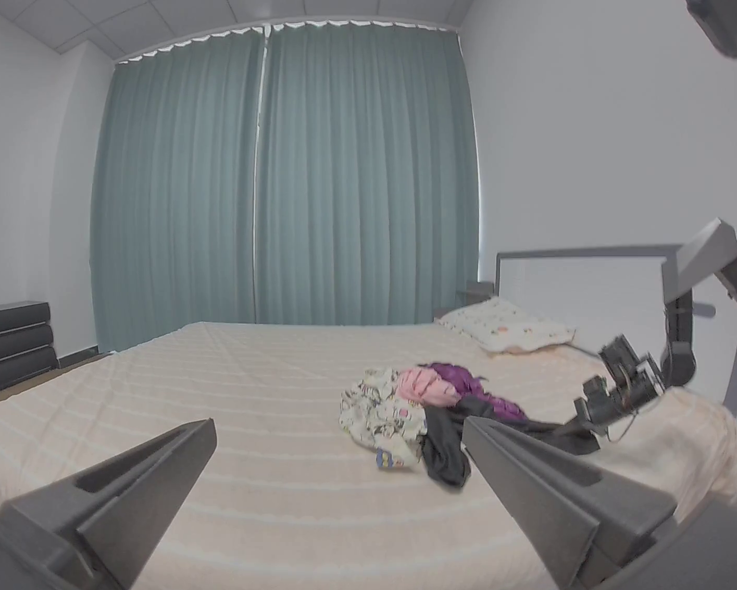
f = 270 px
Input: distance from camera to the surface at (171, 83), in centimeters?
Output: 156.9cm
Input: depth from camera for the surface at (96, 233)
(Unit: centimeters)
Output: 162.7cm
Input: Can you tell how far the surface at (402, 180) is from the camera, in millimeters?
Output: 1902mm
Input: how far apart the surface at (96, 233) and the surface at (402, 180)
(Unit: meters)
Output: 2.640m
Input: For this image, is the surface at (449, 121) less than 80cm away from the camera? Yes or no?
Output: no
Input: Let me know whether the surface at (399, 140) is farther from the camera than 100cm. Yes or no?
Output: yes
